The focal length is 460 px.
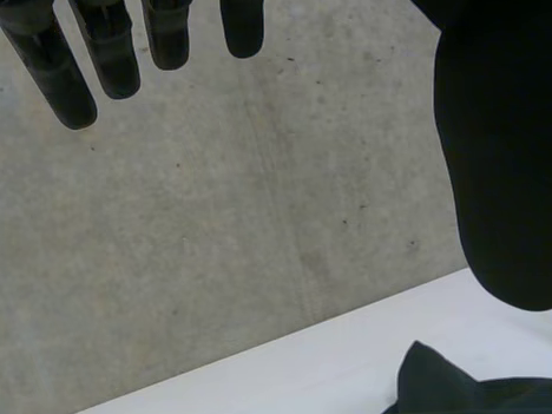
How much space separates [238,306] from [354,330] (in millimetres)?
187

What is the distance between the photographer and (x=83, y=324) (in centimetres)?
68.0

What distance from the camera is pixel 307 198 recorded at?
0.76m

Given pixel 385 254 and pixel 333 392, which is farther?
pixel 385 254

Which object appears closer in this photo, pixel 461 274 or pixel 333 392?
pixel 333 392

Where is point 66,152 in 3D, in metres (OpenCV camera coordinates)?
(-0.298, -0.077, 0.650)

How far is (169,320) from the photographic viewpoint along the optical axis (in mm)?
713

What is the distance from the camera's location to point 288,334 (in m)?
0.76

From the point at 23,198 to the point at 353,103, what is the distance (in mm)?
520

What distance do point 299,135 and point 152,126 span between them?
226 millimetres

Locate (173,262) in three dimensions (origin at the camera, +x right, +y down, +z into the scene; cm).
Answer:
(-15.7, 8.6, 70.7)

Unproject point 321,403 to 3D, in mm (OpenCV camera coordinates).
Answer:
(57, 245, 565)

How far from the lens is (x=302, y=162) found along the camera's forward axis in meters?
0.75

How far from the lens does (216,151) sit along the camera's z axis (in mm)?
709

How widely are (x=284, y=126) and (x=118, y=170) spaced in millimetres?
261

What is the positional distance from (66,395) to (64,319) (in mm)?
123

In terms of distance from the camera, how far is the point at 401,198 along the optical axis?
2.630 ft

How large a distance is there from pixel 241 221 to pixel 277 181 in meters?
0.09

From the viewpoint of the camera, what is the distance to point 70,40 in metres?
0.64

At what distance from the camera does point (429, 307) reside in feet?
2.44
